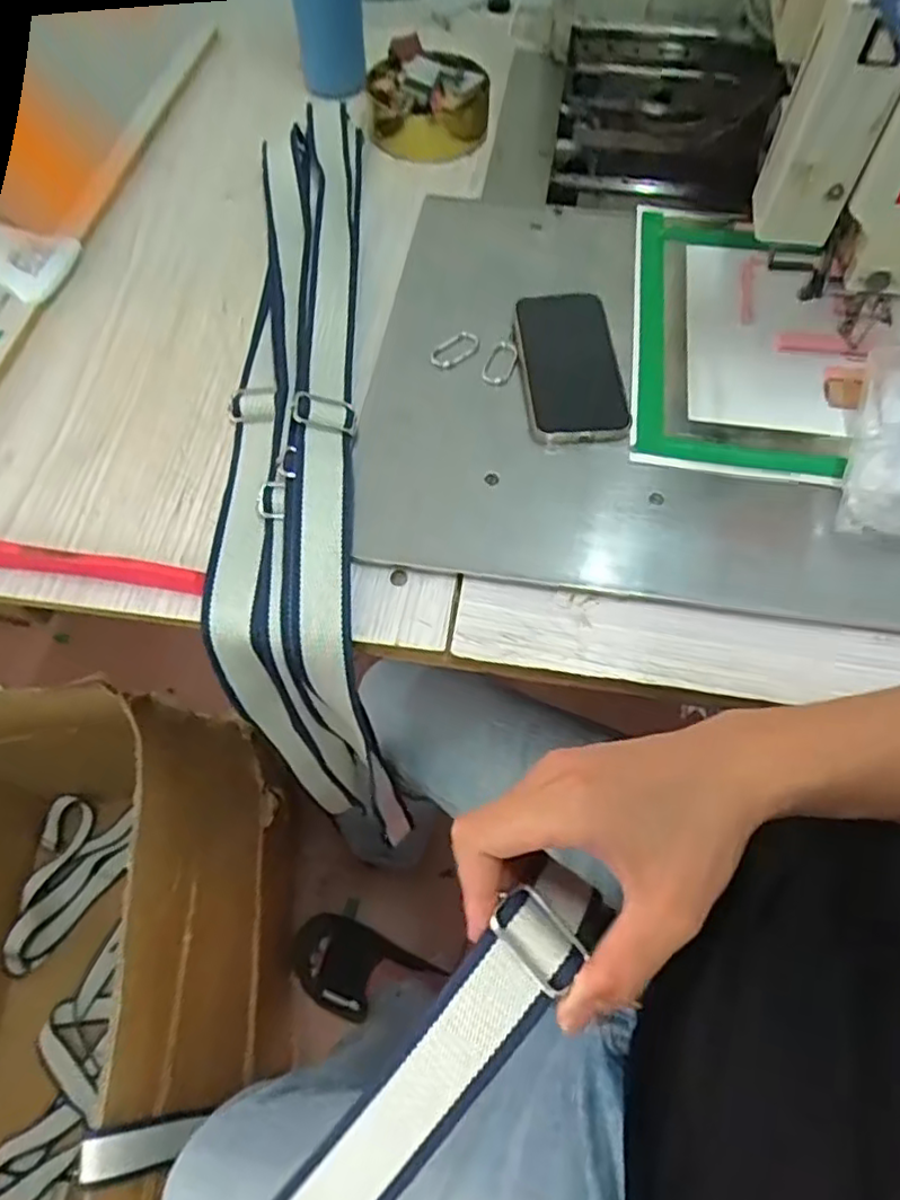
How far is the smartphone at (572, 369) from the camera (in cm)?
53.3
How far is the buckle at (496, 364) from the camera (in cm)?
53.9
